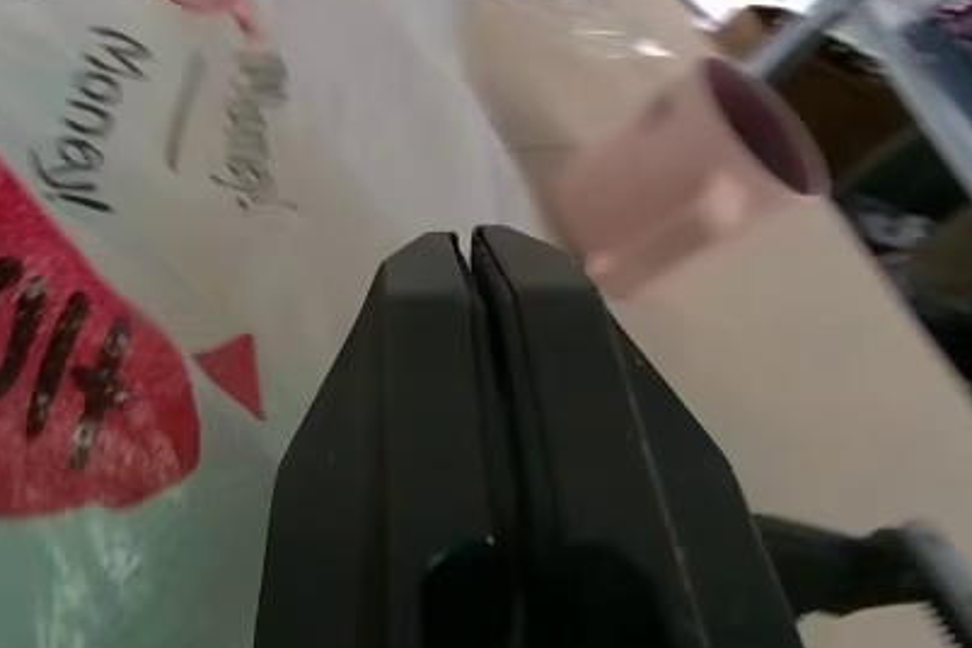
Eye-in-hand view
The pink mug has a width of six centimetres.
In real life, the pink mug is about eleven centimetres long.
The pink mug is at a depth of thirty-seven centimetres.
